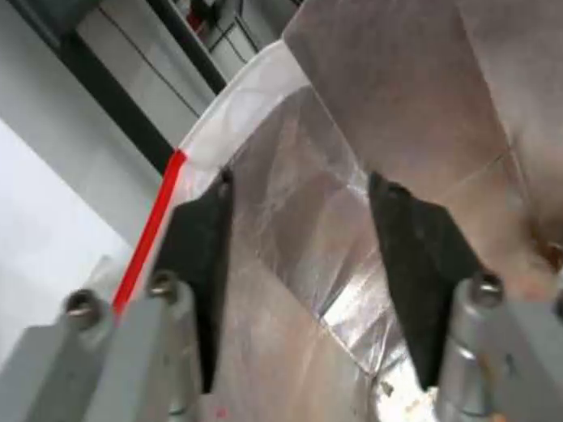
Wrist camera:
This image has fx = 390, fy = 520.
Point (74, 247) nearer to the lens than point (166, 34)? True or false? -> True
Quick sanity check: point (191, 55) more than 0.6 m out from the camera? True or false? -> True
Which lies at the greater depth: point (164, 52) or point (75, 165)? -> Point (164, 52)
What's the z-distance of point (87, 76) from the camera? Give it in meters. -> Around 0.75 m
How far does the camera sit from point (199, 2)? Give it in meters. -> Around 1.79 m
